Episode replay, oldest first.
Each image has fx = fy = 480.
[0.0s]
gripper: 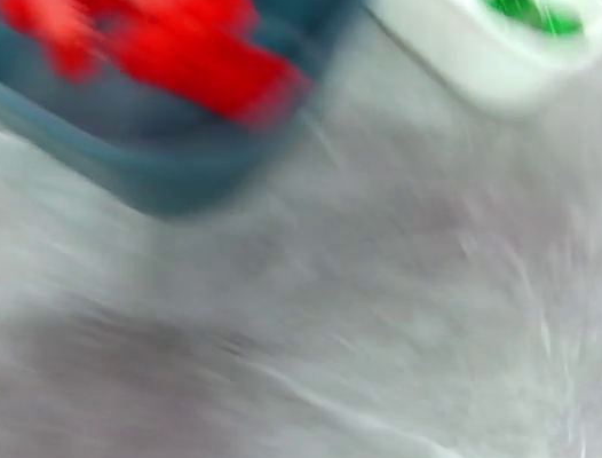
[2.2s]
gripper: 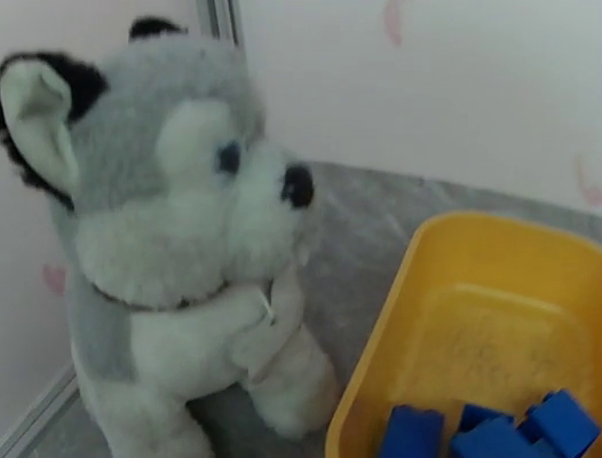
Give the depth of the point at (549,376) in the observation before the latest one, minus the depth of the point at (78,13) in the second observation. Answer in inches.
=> -5.1 in
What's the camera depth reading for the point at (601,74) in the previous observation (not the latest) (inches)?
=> 12.2 in
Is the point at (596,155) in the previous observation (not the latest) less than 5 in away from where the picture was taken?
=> no
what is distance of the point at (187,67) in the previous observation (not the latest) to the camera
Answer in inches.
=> 8.2 in
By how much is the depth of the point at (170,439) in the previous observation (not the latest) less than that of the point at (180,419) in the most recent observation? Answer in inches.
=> 2.3 in
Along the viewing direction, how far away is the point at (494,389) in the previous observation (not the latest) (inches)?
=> 7.5 in
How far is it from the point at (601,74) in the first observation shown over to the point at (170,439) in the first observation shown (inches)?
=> 15.3 in
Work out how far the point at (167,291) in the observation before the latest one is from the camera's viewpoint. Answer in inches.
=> 7.5 in
